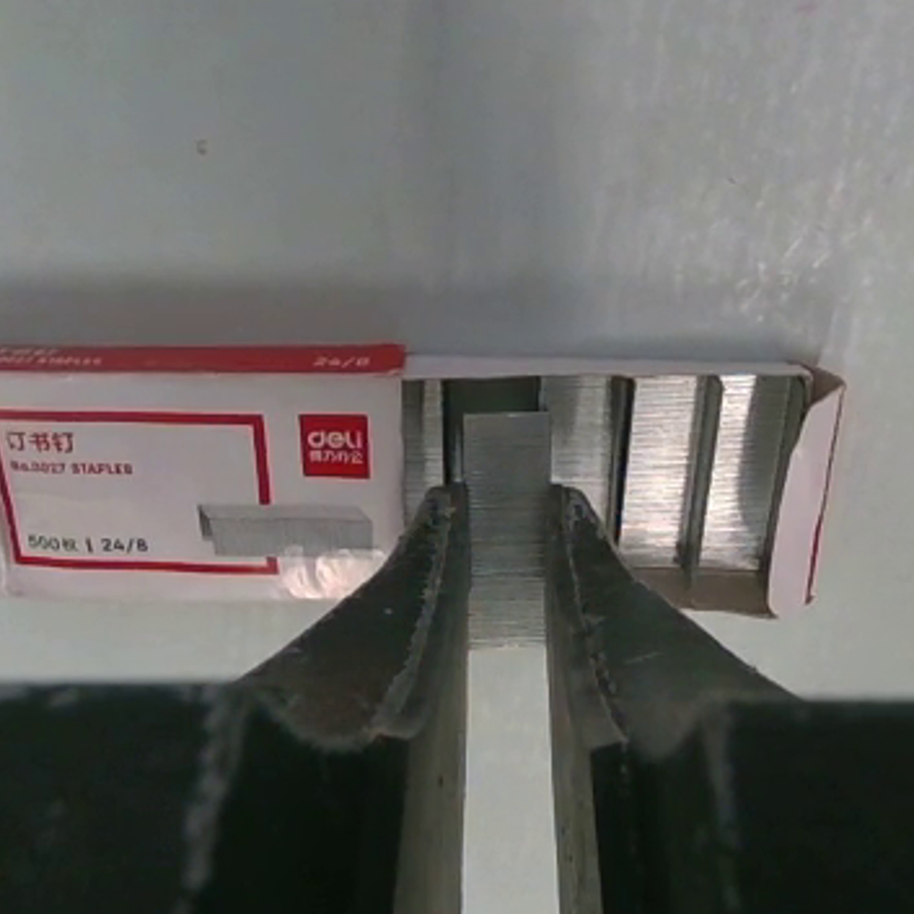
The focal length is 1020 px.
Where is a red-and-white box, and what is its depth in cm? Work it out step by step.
Location: (135, 469)
Edges: (170, 597), (173, 349)
Span in the image = √((173 - 170)² + (597 - 349)²) = 248 px
Physical span ≈ 3.9 cm
Distance = focal length · physical span / span in the image = 1020 · 3.9 / 248 = 16.0 cm
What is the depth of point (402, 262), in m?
0.147
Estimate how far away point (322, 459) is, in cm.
14.7
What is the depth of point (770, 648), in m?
0.172
